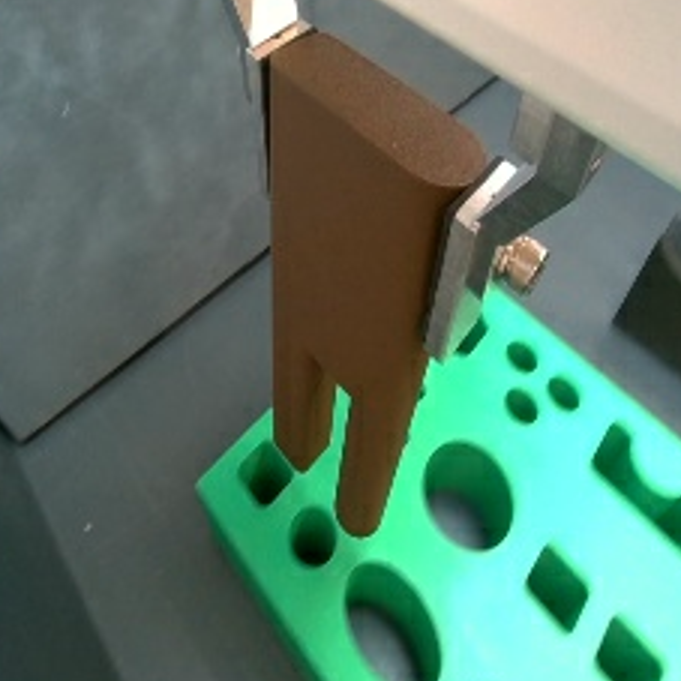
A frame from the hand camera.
* **viewer distance to the spot at pixel (352, 121):** 0.115 m
* **z offset the spot at pixel (547, 235) from the spot at pixel (388, 292):** 0.342 m
* **straight-line distance the spot at pixel (451, 349) to the spot at pixel (388, 292):** 0.021 m
